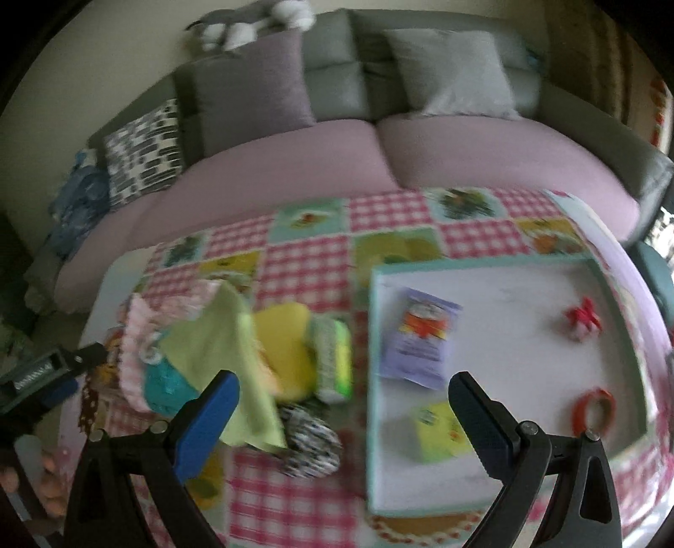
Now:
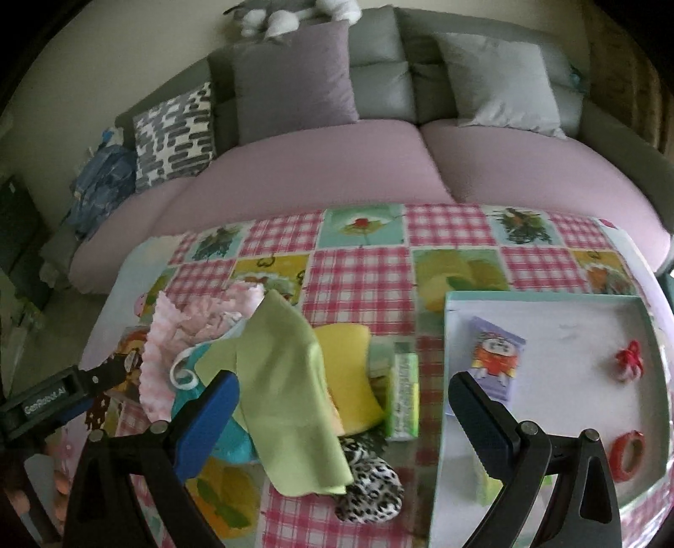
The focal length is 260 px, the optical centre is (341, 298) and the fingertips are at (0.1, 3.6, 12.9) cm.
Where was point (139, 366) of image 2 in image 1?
[119, 358]
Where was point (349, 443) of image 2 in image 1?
[287, 405]
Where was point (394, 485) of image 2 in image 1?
[331, 442]
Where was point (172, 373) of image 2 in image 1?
[142, 353]
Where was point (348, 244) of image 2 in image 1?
[295, 238]
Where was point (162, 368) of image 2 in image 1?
[138, 357]
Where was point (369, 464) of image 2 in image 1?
[305, 422]
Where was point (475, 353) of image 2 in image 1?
[404, 319]
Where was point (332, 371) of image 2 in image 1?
[273, 346]
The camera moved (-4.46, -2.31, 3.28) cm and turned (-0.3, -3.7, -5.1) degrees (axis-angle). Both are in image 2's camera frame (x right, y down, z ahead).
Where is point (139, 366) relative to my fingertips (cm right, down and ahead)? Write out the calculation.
Same point in image 1: (119, 358)
Lens distortion: too large to triangulate
Depth ≈ 20.6 cm
Right of the camera ≈ -21.5 cm
Down from the camera ≈ 7.2 cm
From the fingertips = (right, down, depth) − fingertips = (-21.5, 7.2, 20.6) − (0.1, 3.6, 12.9) = (-21.6, 3.6, 7.7) cm
Is that point where the fingertips would close? no
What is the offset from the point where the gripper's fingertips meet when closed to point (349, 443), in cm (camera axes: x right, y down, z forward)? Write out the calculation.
Same point in image 1: (287, 405)
Lens distortion: too large to triangulate
Depth ≈ 17.5 cm
Right of the camera ≈ 0.5 cm
Down from the camera ≈ 11.0 cm
From the fingertips = (right, down, depth) − fingertips = (0.5, 11.0, 17.5) − (0.1, 3.6, 12.9) = (0.4, 7.4, 4.6) cm
Is that point where the fingertips would close? no
